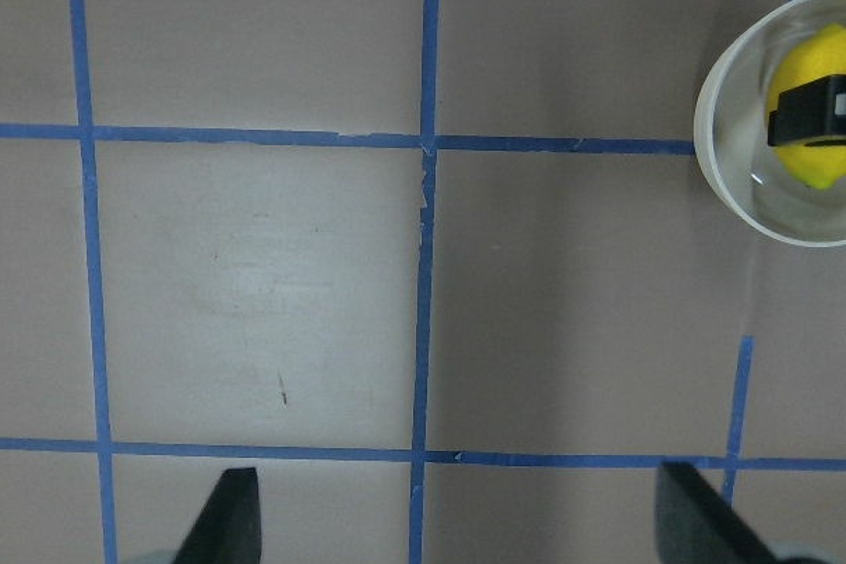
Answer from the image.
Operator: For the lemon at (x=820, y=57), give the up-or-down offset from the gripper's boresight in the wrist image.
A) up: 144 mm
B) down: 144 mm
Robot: A
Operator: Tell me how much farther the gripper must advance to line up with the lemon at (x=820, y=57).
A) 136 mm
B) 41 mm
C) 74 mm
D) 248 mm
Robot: D
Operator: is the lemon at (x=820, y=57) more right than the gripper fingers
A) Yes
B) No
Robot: A
